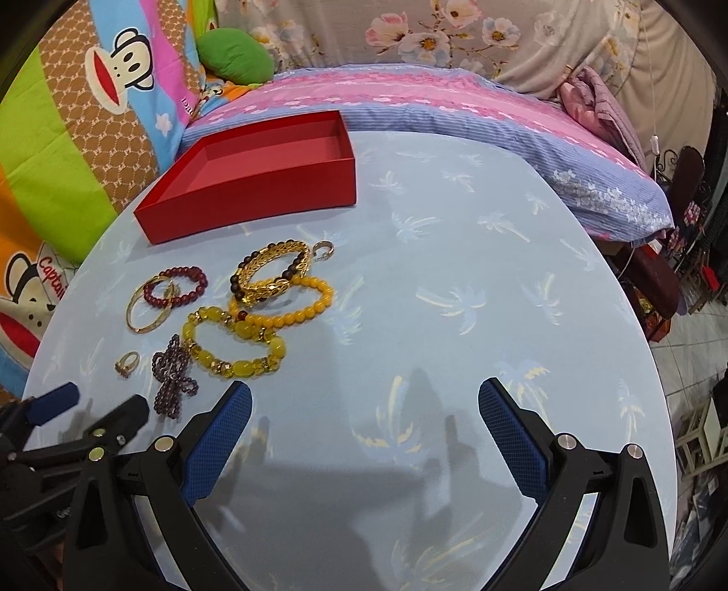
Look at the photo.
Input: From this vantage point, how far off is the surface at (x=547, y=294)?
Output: 19.5 cm
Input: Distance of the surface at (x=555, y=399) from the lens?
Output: 14.3 cm
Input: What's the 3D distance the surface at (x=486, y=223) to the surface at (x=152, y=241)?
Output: 35.6 cm
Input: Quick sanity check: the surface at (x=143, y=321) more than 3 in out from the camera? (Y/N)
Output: Y
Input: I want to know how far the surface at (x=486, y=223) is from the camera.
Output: 24.9 cm
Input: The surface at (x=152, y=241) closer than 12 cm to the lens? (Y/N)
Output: N
